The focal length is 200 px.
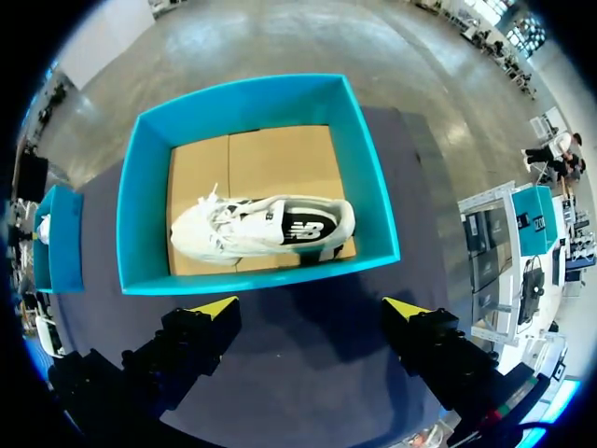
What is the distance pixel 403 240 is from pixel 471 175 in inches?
71.80

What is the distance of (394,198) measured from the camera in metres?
0.374

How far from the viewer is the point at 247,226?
230mm

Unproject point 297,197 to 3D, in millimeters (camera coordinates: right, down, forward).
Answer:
(-19, -41, 249)

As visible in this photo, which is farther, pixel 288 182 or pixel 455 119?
pixel 455 119

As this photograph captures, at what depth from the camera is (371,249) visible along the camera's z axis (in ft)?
0.903

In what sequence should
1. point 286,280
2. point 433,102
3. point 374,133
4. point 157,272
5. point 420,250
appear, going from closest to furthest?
point 286,280 < point 157,272 < point 420,250 < point 374,133 < point 433,102

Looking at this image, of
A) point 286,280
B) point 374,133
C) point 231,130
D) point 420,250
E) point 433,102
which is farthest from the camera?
point 433,102

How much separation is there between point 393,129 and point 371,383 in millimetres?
584

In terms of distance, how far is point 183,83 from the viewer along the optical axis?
121.3cm

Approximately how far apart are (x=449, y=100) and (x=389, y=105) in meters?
1.116

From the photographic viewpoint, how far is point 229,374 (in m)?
0.285

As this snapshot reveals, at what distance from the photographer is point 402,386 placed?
0.315 metres

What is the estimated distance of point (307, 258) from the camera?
1.098 feet

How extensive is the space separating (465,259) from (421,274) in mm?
162

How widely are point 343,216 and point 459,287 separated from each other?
0.391 m

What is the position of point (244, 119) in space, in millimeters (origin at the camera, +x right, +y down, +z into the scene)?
(-127, -208, 316)

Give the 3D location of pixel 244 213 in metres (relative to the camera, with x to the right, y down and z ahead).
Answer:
(-0.085, -0.021, 0.240)

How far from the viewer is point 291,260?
13.09 inches

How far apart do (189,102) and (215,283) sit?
0.940 feet

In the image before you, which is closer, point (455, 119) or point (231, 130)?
point (231, 130)

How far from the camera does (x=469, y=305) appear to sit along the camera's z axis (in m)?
0.367
